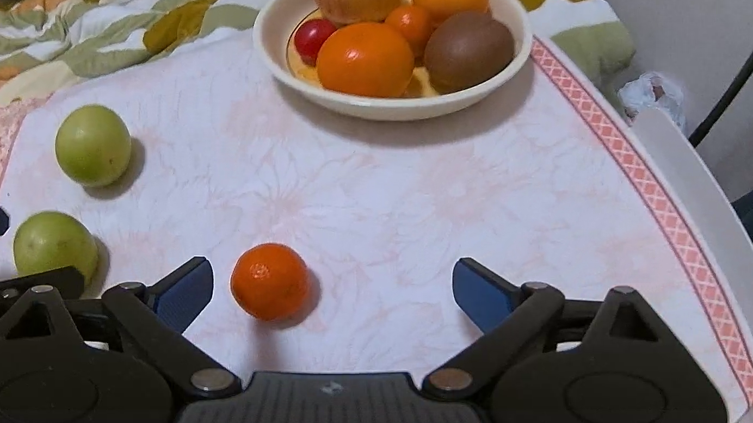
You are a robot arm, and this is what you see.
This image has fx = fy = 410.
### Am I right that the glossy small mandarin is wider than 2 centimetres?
yep

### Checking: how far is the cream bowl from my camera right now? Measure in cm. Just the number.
27

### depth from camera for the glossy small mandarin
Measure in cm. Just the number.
17

